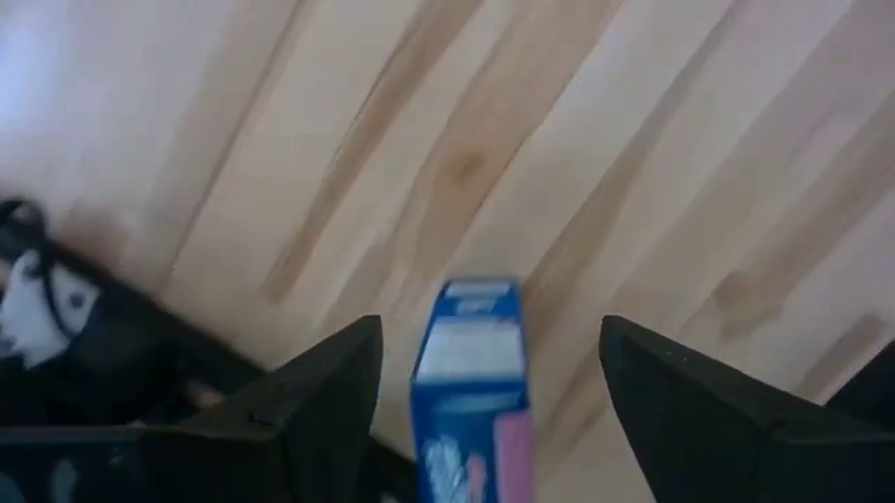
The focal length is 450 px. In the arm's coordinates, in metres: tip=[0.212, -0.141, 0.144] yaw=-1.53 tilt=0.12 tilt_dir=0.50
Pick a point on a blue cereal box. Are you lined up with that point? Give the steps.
Blue cereal box: pixel (469, 377)
Where the gripper would land: (484, 224)
Error right in the image ≈ -0.006 m
Error up in the image ≈ -0.032 m
Image right, in the arm's axes = (cos(yaw), sin(yaw)) = (cos(-1.53), sin(-1.53)) = (0.041, -0.999)
Image up, in the arm's axes = (-sin(yaw), cos(yaw)) = (0.999, 0.041)
Move = error right × image right + error up × image up = -0.006 × (0.041, -0.999) + (-0.032) × (0.999, 0.041) = (-0.032, 0.005) m
Target = tip + move = (0.212, -0.141) + (-0.032, 0.005) = (0.180, -0.136) m
Distance to move = √((-0.032)² + 0.005²) = 0.032 m
Lined up (within 0.02 m)? 0.032 ≥ 0.02, so no
